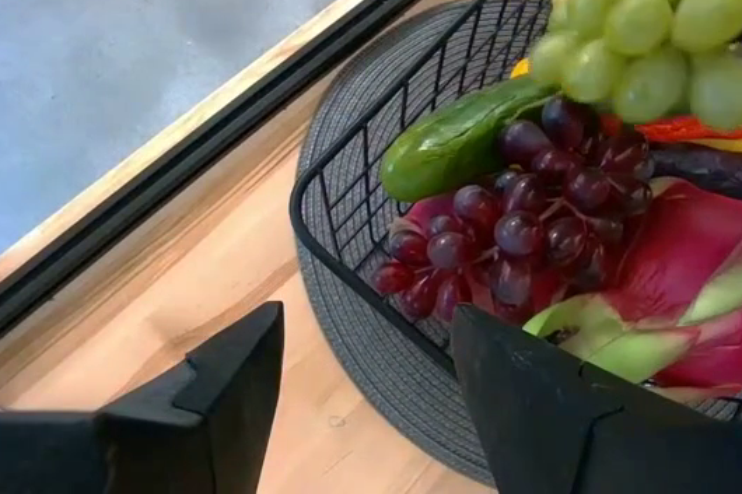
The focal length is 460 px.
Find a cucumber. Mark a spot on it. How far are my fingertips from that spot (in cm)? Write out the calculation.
Where the fingertips would meet: at (376, 325), depth ~ 11.0 cm
Cucumber: at (438, 157), depth ~ 21.3 cm
Ahead = object depth - fingertip depth = 21.3 - 11.0 = 10.3 cm
Right of the fingertips ~ 3.9 cm
Down from the fingertips ~ -6.1 cm
Straight-line distance = sqrt(ahead**2 + right**2 + down**2) = sqrt(10.3**2 + 3.9**2 + (-6.1)**2) = 12.6 cm
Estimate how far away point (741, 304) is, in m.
0.157
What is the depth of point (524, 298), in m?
0.175
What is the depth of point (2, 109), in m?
1.284
